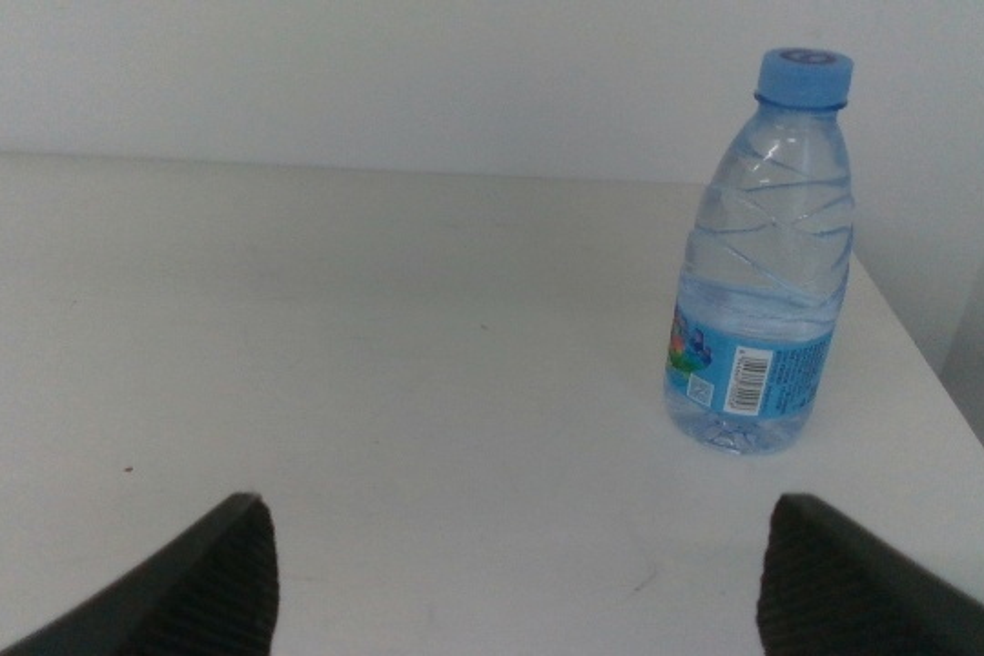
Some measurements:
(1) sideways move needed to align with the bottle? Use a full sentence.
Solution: In the left-right direction, the bottle is displaced from the claw by 103 mm to the right.
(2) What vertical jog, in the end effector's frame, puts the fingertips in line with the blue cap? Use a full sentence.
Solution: In end-effector coordinates, the vertical delta from the gripper's pointing axis to the blue cap is 51 mm up.
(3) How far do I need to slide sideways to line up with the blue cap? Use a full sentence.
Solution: The left/right gap between the gripper fingers and the blue cap measures 105 mm to the right.
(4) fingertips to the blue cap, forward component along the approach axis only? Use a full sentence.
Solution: The approach depth from the fingertips to the blue cap is about 201 mm.
